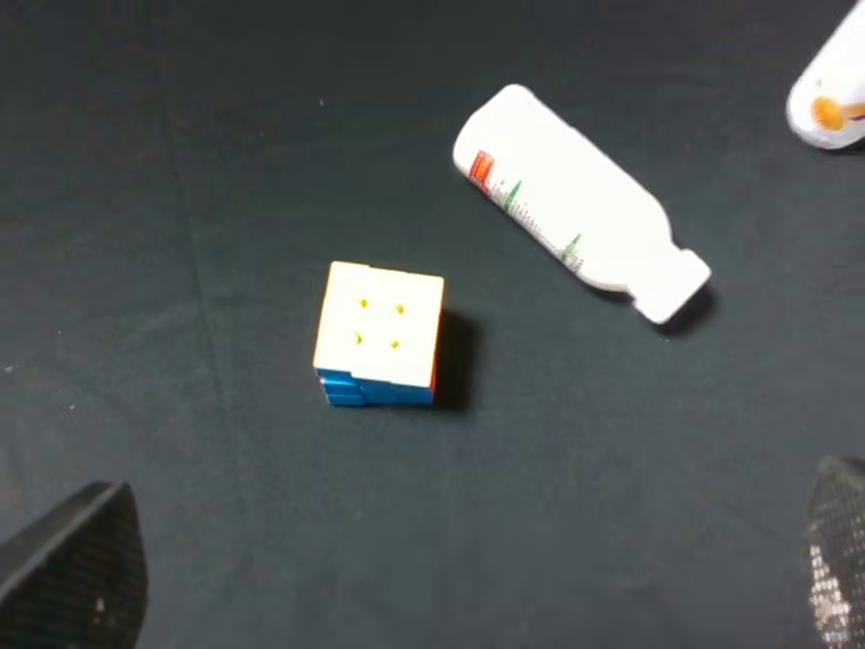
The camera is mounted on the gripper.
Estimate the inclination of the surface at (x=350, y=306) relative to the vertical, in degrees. 89
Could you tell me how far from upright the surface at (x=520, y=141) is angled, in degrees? 78
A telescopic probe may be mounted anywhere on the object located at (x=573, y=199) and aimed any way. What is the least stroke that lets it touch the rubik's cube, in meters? 0.069
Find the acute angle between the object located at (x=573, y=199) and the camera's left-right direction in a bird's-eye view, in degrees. 43
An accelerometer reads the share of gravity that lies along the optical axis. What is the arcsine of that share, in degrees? 73
